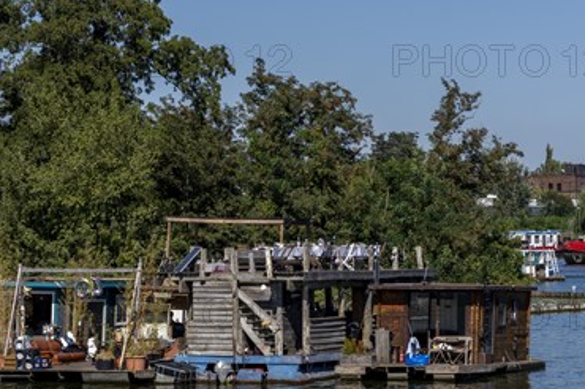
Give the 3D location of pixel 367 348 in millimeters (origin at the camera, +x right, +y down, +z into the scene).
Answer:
(2975, 6109, 60323)

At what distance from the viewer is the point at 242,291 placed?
5712 cm

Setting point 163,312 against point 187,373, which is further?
point 163,312

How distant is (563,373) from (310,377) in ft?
47.5

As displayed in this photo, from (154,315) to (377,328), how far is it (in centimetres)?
918

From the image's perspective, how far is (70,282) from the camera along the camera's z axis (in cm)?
6239

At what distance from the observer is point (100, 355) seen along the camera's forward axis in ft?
191

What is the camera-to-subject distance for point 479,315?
59750 millimetres

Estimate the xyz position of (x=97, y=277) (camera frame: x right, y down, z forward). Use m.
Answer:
(-8.50, 3.61, 65.89)

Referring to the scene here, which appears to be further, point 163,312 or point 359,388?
point 163,312

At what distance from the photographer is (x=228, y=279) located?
56.9m

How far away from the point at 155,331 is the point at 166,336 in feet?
9.58

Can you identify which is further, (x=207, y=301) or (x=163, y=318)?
(x=163, y=318)

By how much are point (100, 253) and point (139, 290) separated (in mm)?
19264

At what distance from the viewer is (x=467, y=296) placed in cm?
6031

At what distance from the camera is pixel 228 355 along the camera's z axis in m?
56.8

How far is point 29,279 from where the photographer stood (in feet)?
218

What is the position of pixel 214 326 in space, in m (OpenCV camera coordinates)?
(-2.94, 4.96, 57.01)

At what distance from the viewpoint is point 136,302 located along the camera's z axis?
58.3 metres

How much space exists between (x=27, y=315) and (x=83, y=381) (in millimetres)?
10676

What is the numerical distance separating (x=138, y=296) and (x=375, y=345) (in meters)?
9.46
